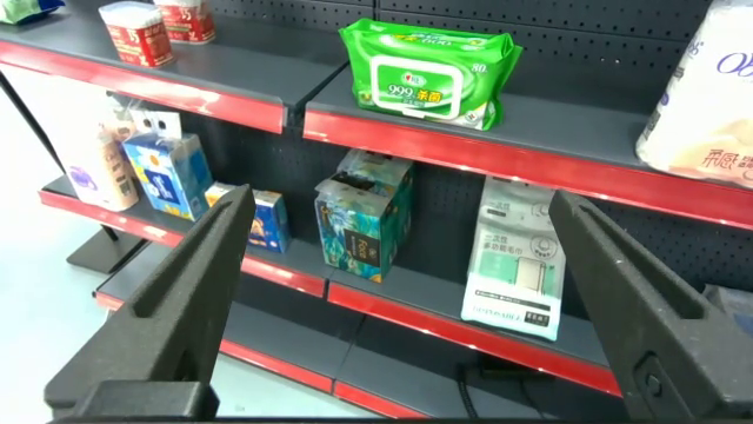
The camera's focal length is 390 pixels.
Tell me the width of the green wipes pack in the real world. 10.9 cm.
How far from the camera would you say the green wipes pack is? 45.2 cm.
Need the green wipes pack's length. 18.9 cm.
